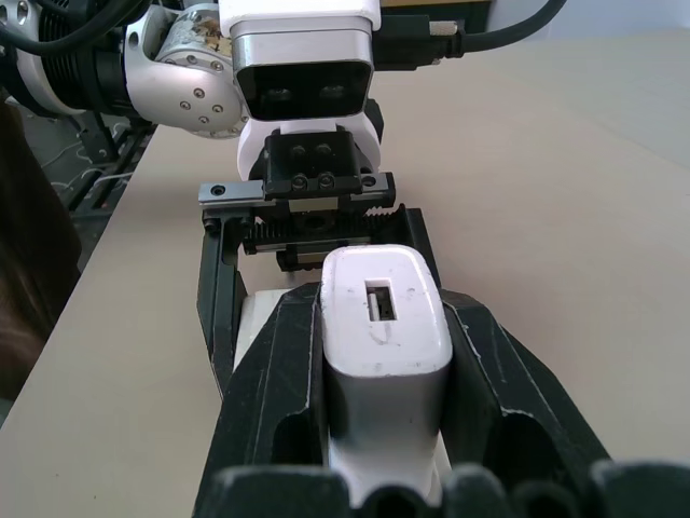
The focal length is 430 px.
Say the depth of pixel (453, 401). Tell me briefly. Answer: 7.3 cm, roughly.
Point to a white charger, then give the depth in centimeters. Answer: (386, 334), 7.3 cm
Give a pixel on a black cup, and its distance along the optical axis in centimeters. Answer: I can't find the black cup in this picture.
